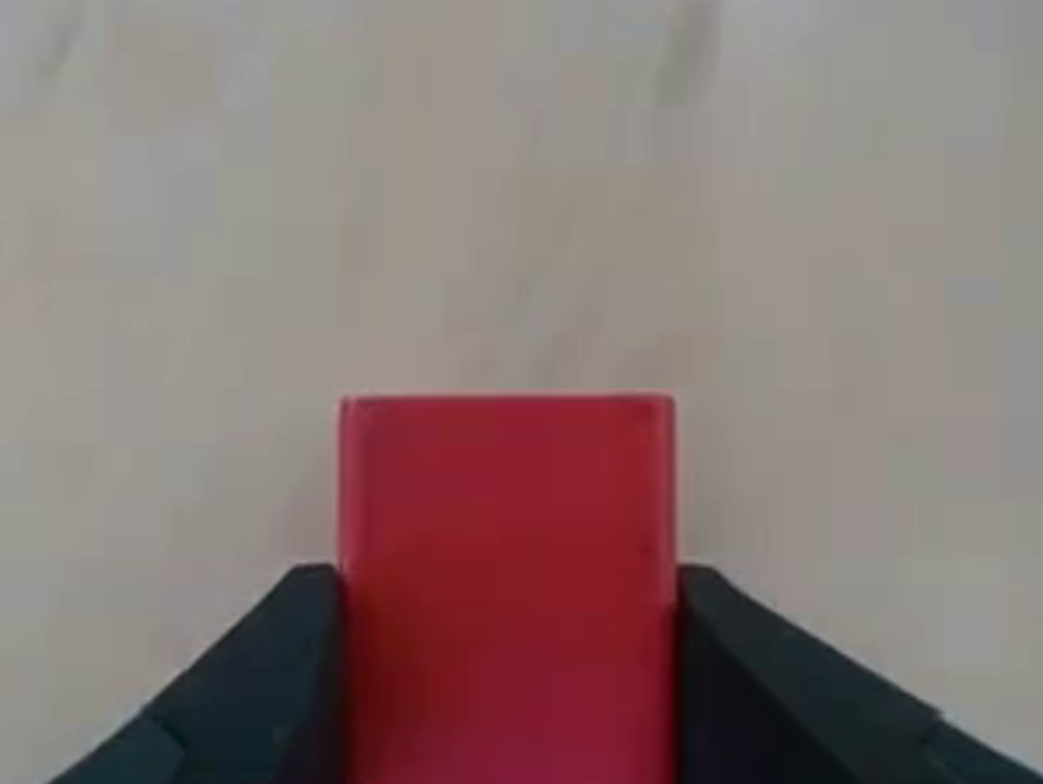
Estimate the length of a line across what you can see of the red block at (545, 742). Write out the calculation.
Actual size ≈ 2.6 cm
Opposite edges: (348, 742), (673, 742)
Size in pixels = 673 − 348 = 325 px
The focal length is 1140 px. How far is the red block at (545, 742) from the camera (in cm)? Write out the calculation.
Depth = focal length × actual size ÷ size in pixels = 1140 × 2.6 ÷ 325 = 9.1 cm
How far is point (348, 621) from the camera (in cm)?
9.6
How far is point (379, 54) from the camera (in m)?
0.160
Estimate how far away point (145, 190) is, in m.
0.151
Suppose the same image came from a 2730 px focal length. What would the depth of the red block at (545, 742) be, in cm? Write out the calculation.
Depth = focal length × actual size ÷ size in pixels = 2730 × 2.6 ÷ 325 = 21.8 cm
